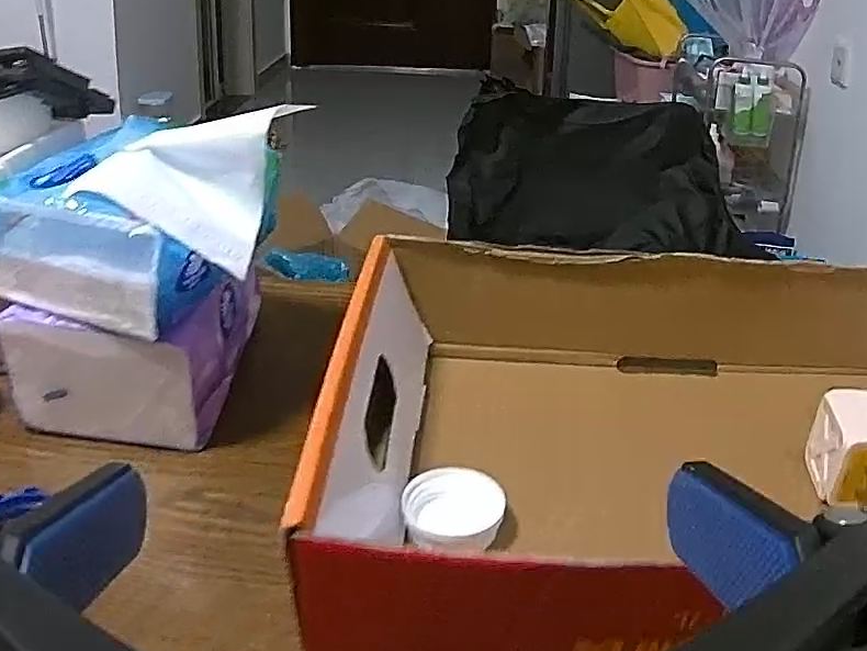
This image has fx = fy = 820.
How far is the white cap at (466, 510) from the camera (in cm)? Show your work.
Real size ≈ 4.3 cm
Edges: (401, 510), (507, 510)
Apparent size = 507 − 401 = 106 px
Depth = focal length × real size ÷ apparent size = 820 × 4.3 ÷ 106 = 33.3 cm
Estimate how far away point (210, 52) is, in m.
3.564
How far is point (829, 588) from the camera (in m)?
0.077
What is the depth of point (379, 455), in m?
0.323
